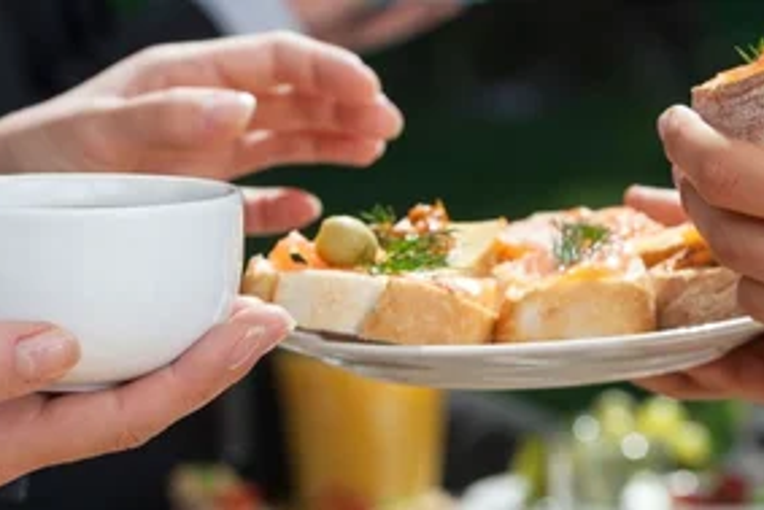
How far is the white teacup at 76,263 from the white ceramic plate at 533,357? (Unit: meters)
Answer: Approximately 0.204 m
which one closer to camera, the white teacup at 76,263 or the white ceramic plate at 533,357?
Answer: The white teacup
